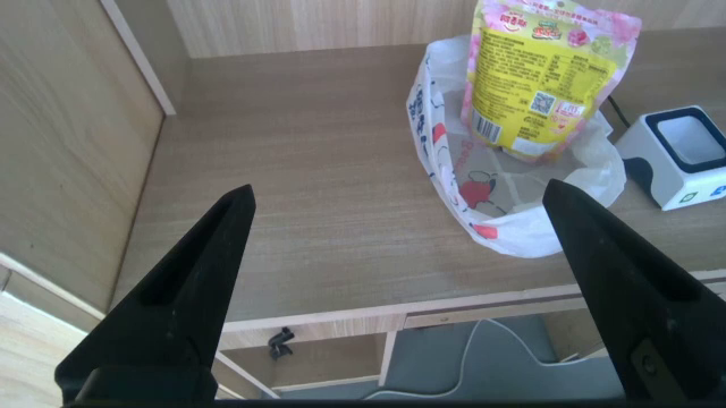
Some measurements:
For the surface at column 673, row 42 and the shopping bag seen at column 482, row 198, how much farther from the camera is the first? Give it in centimetres. Return JSON.
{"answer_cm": 23.2}

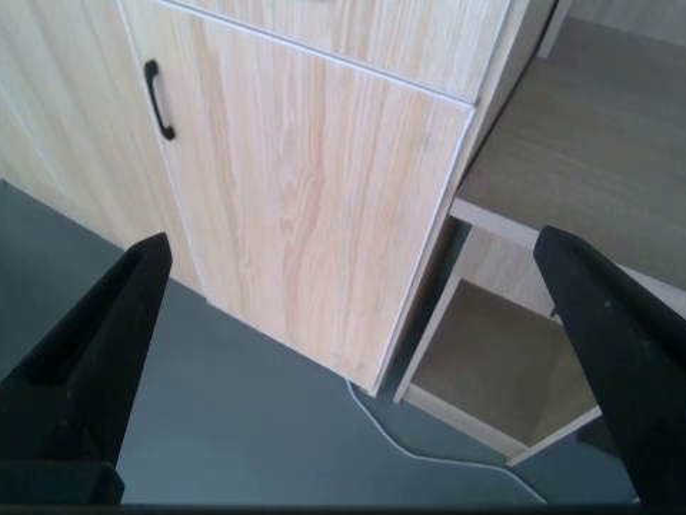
For the surface at column 185, row 459 and the surface at column 670, row 50, how much farther from the camera is the first? Give it in centimetres. Return JSON.
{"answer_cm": 23.4}

